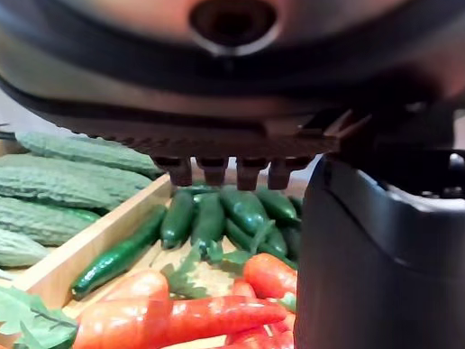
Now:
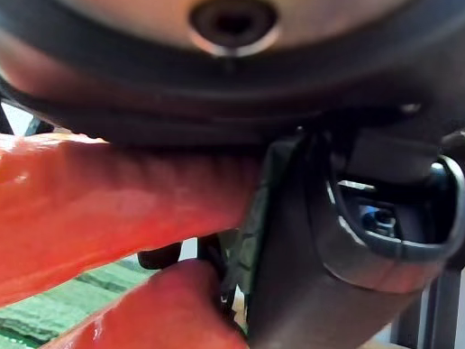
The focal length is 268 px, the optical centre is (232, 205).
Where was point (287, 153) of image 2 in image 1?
moved
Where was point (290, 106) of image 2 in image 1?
on the gripper
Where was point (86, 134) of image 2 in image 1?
on the gripper
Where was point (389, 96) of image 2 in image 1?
on the gripper
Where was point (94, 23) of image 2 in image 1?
on the gripper
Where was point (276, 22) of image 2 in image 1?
on the gripper
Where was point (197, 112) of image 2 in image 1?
on the gripper
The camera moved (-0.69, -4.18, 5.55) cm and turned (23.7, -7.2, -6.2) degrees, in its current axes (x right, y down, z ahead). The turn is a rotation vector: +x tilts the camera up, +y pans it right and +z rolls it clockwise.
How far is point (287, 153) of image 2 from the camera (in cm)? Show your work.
In image 1: it moved, so can't triangulate
Estimated depth ≈ 6.1 cm
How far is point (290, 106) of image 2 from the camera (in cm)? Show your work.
In image 1: it moves with the camera, so can't triangulate
Estimated depth ≈ 5.0 cm
